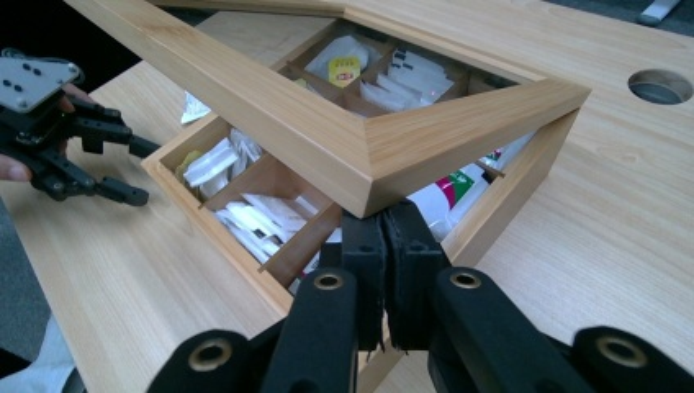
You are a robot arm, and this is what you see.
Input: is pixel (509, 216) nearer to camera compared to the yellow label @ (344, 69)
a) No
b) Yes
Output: b) Yes
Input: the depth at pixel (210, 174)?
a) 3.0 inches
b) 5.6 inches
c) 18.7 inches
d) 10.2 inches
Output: d) 10.2 inches
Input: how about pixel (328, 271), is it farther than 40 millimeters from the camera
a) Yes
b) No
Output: a) Yes
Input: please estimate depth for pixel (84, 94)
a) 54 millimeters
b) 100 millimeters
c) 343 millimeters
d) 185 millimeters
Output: c) 343 millimeters
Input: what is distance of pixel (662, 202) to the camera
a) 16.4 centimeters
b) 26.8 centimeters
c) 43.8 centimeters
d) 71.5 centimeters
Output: b) 26.8 centimeters
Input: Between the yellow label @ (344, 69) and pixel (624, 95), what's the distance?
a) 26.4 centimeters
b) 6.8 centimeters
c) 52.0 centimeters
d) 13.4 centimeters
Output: a) 26.4 centimeters
